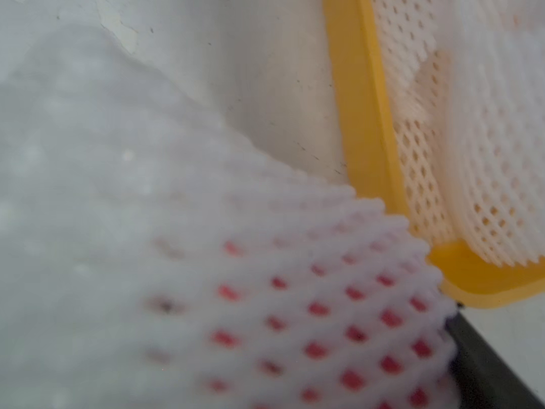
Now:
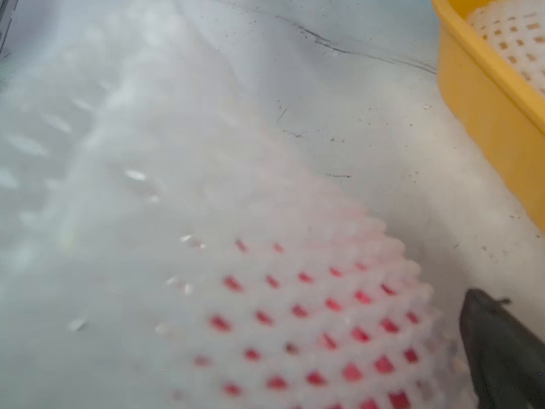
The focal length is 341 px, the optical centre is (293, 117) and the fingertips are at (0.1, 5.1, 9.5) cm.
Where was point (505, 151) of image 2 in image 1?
[337, 27]
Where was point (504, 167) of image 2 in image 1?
[332, 37]
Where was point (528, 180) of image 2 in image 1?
[340, 50]
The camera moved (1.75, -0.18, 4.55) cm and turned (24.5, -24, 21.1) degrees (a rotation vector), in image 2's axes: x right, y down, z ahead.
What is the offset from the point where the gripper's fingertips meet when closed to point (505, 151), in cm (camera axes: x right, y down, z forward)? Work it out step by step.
Same point in image 1: (337, 27)
Lens distortion: small, but non-square pixels can throw off triangulation
Depth ≈ 14.4 cm
Right of the camera = (x - centre x) * depth / focal length = (505 - 293) * 14.4 / 341 = 9.0 cm
Down from the camera = (y - centre y) * depth / focal length = (151 - 117) * 14.4 / 341 = 1.4 cm
Offset = (right, down, depth) - fingertips = (9.0, 1.4, 14.4) - (0.1, 5.1, 9.5) = (8.9, -3.7, 4.9) cm
Would closing now pinch that exact spot? no
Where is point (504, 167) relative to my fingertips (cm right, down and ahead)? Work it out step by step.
Same point in image 1: (332, 37)
Lens distortion: small, but non-square pixels can throw off triangulation
Depth ≈ 15.1 cm
Right of the camera = (x - centre x) * depth / focal length = (504 - 293) * 15.1 / 341 = 9.3 cm
Down from the camera = (y - centre y) * depth / focal length = (167 - 117) * 15.1 / 341 = 2.2 cm
Offset = (right, down, depth) - fingertips = (9.3, 2.2, 15.1) - (0.1, 5.1, 9.5) = (9.2, -2.9, 5.6) cm
Would closing now pinch that exact spot? no
